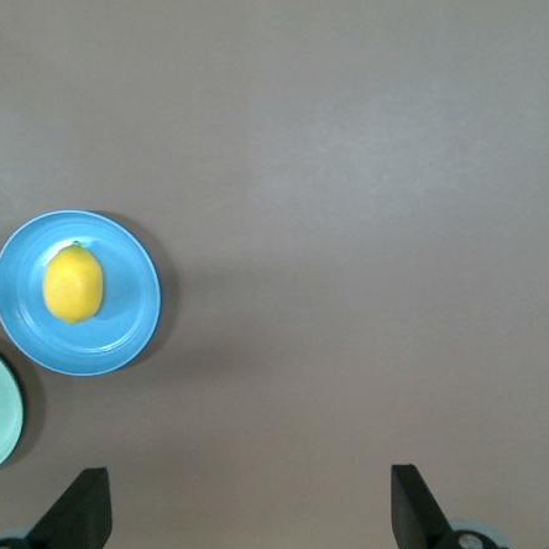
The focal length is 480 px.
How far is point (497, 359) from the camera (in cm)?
59.2
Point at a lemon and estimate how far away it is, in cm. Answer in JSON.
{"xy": [73, 275], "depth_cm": 51.9}
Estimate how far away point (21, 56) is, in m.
0.540
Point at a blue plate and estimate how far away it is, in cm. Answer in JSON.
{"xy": [98, 345], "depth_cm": 58.7}
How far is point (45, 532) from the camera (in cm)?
11.4
